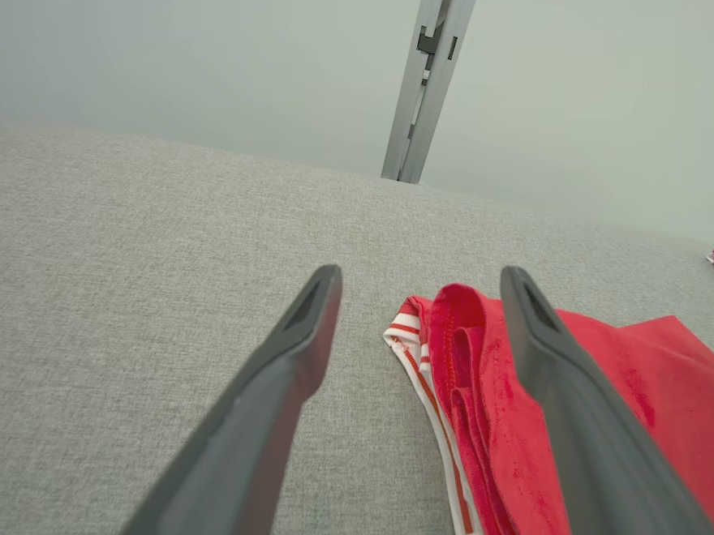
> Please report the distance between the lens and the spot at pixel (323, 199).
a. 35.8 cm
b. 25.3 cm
a. 35.8 cm
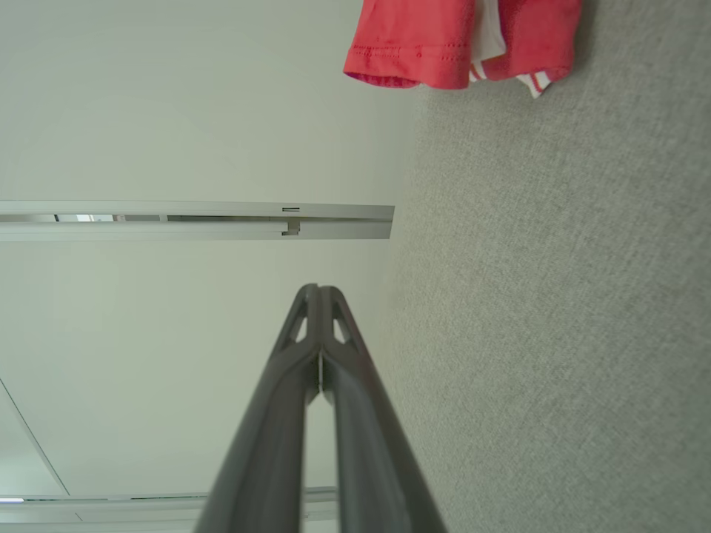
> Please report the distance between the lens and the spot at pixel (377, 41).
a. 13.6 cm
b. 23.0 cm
b. 23.0 cm
